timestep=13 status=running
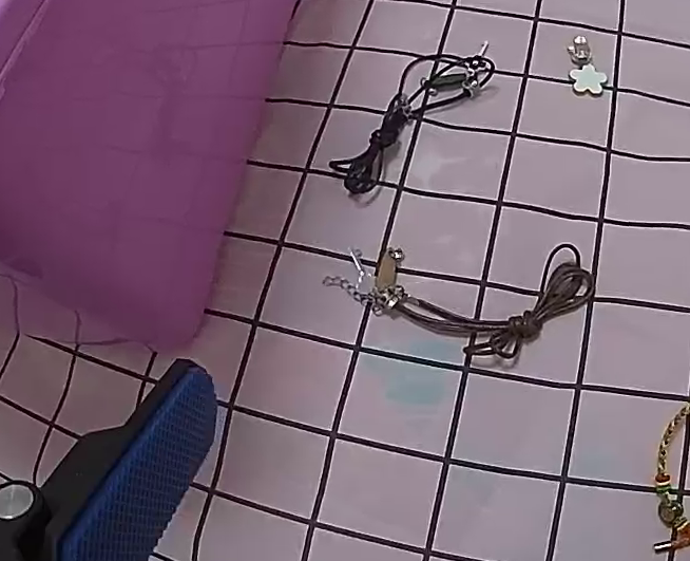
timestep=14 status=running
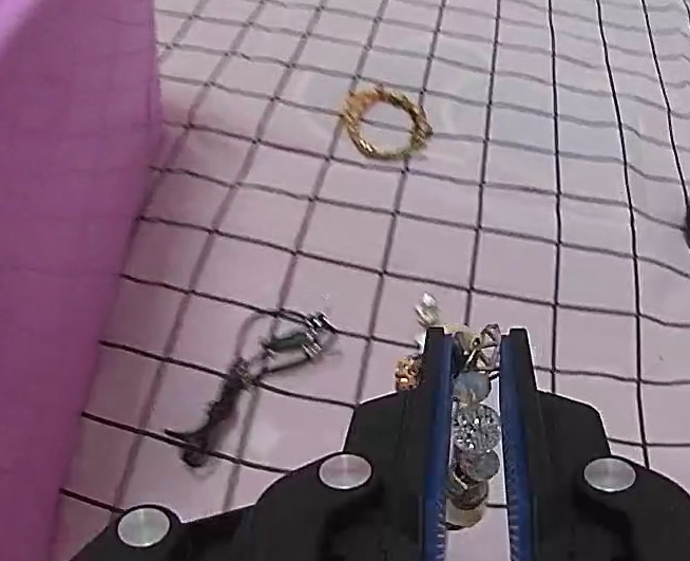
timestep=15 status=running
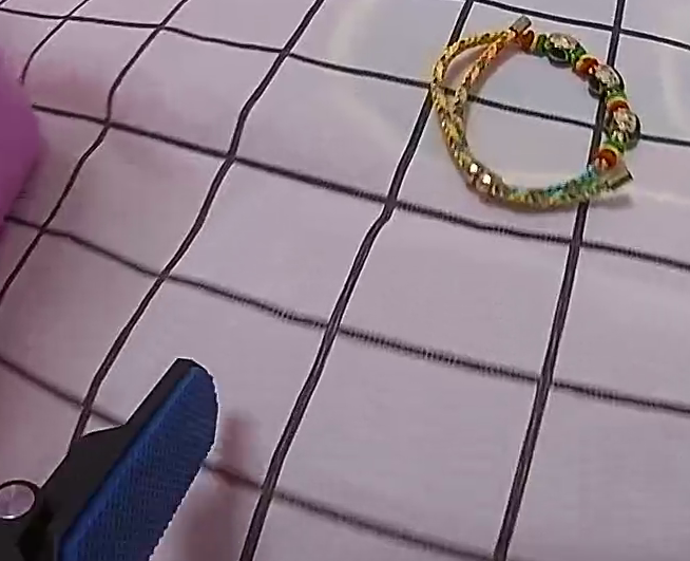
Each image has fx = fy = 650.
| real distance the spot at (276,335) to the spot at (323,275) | 2cm |
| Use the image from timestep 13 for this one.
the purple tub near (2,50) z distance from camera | 13cm |
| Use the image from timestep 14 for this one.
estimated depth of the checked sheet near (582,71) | 45cm |
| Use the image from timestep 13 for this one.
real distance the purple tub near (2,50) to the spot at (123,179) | 9cm |
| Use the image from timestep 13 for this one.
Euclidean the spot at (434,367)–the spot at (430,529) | 7cm |
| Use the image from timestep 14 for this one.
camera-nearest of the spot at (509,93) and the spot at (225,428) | The spot at (225,428) |
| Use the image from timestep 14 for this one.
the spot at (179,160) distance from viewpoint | 38cm |
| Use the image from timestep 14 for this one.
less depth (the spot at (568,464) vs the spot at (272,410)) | The spot at (568,464) |
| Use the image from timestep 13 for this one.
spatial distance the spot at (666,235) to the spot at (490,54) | 13cm |
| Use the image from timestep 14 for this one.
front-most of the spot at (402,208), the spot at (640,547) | The spot at (640,547) |
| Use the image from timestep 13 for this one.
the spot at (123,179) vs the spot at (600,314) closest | The spot at (123,179) |
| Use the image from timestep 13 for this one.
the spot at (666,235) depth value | 26cm |
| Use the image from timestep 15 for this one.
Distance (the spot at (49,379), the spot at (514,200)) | 12cm |
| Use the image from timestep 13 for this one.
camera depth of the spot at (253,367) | 28cm |
